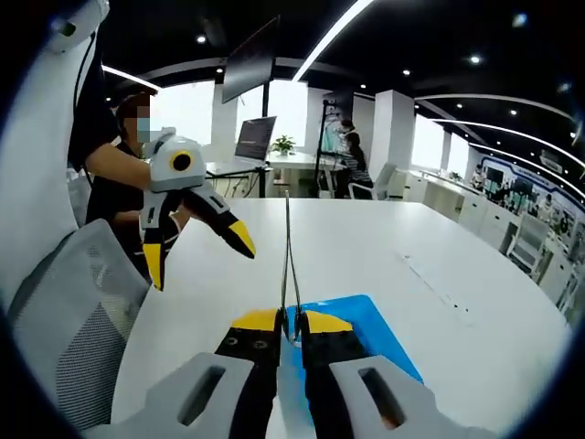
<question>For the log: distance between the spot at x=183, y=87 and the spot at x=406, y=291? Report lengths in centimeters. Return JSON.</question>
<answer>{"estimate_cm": 527}</answer>
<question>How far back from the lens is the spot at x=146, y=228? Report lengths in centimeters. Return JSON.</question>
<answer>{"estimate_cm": 17}</answer>
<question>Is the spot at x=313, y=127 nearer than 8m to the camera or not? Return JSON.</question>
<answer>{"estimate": true}</answer>
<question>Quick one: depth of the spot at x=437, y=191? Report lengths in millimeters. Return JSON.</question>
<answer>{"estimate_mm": 2464}</answer>
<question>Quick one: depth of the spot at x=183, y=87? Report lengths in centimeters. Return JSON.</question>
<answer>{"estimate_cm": 319}</answer>
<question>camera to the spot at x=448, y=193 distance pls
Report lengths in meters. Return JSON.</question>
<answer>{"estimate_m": 2.42}</answer>
